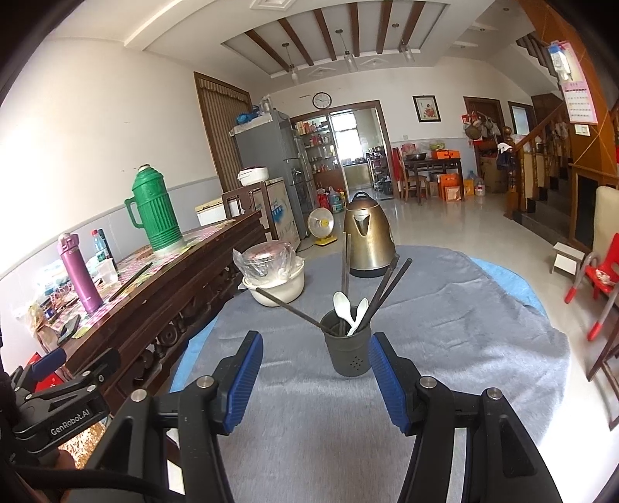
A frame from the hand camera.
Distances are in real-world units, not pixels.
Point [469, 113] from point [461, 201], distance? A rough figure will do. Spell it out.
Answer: Two hundred two centimetres
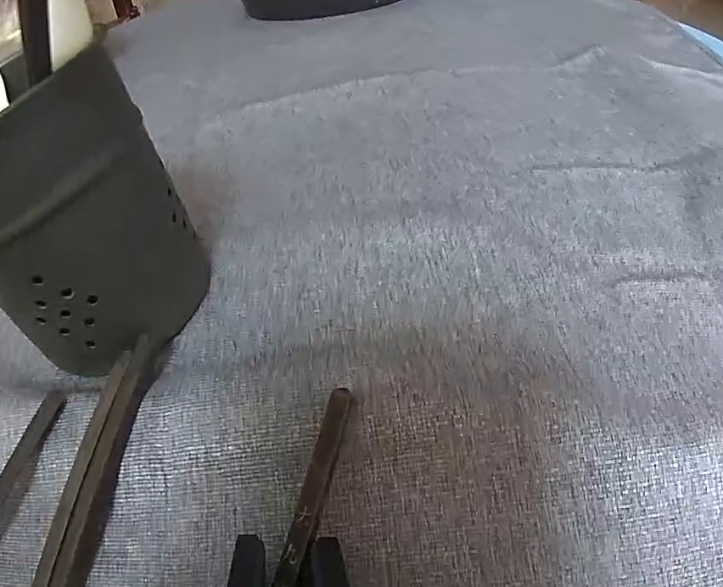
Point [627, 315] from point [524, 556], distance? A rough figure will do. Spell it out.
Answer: Nine centimetres
